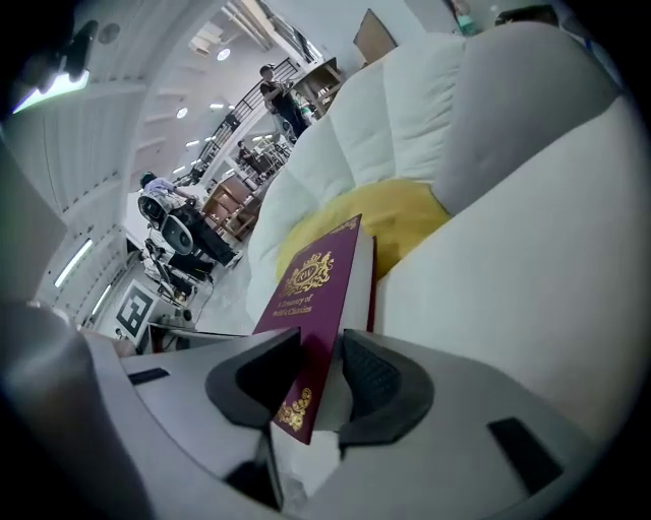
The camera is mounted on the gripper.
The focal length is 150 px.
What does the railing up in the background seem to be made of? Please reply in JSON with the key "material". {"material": "metal"}
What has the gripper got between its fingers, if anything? A dark red book
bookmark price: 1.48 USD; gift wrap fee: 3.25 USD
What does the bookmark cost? The bookmark costs 1.48 USD.
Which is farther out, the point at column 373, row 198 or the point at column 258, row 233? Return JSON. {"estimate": "point at column 258, row 233"}
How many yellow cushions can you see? There is one yellow cushion.
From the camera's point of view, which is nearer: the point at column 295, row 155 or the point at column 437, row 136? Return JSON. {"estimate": "point at column 437, row 136"}
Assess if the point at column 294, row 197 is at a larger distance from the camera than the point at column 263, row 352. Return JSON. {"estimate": true}
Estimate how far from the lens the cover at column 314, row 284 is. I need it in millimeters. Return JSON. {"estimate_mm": 140}
